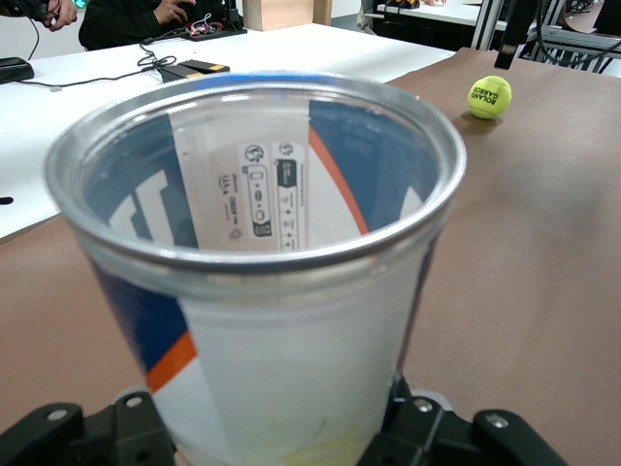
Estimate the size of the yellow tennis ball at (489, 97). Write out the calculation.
Physical span ≈ 7.2 cm
Endpoints: (489, 76), (489, 118)
Span in the image = 118 - 76 = 42 px
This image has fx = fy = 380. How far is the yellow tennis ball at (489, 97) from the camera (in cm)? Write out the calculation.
Distance = focal length * physical span / span in the image = 380 * 7.2 / 42 = 65.1 cm
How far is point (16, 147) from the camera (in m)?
0.525
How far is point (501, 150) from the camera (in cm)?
56.5
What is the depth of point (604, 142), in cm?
60.7
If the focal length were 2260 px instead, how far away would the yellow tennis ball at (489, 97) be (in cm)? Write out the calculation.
Distance = focal length * physical span / span in the image = 2260 * 7.2 / 42 = 387.4 cm
